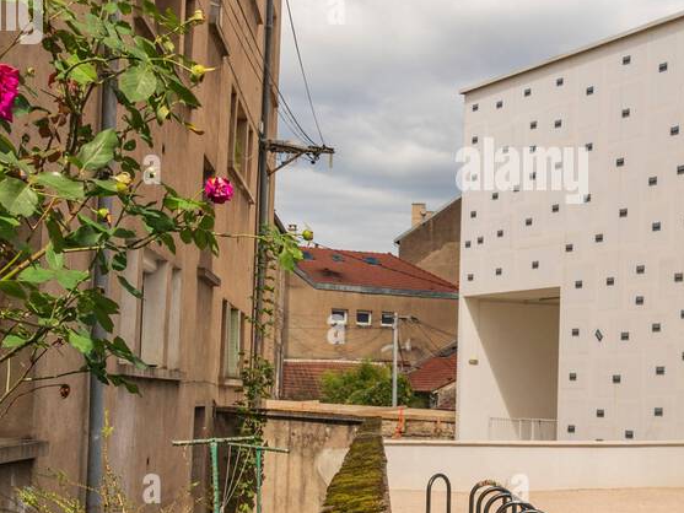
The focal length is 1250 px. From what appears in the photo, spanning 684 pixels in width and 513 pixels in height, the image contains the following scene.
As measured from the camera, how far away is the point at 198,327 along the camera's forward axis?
15930 mm

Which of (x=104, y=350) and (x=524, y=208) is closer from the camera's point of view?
(x=104, y=350)

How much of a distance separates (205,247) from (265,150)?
19236 millimetres

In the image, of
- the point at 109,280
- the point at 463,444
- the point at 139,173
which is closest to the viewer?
the point at 139,173

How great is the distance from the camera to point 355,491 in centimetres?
1089

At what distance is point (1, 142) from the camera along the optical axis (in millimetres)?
3334

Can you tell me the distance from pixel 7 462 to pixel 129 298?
184 inches

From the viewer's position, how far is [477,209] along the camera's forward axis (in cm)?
4132

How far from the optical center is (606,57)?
114 feet

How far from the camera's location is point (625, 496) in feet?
68.6

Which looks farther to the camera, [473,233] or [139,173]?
[473,233]

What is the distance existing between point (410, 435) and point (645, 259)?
8.65 meters

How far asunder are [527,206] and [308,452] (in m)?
17.8

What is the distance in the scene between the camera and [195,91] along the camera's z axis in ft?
48.4

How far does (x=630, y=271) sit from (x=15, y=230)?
3079 centimetres

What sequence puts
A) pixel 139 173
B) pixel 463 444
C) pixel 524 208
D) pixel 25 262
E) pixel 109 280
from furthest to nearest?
pixel 524 208, pixel 463 444, pixel 109 280, pixel 139 173, pixel 25 262

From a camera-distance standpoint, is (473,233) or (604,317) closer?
(604,317)

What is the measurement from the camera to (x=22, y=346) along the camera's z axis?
12.7 ft

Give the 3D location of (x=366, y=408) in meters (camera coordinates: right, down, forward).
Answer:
(0.82, 4.85, 40.51)

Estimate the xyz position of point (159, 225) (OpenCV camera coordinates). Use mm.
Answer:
(-574, -101, 4113)

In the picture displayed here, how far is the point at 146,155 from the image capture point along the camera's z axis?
1148 cm

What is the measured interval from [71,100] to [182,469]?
35.5ft

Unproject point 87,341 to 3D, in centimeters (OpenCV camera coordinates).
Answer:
(-70, 24, 366)
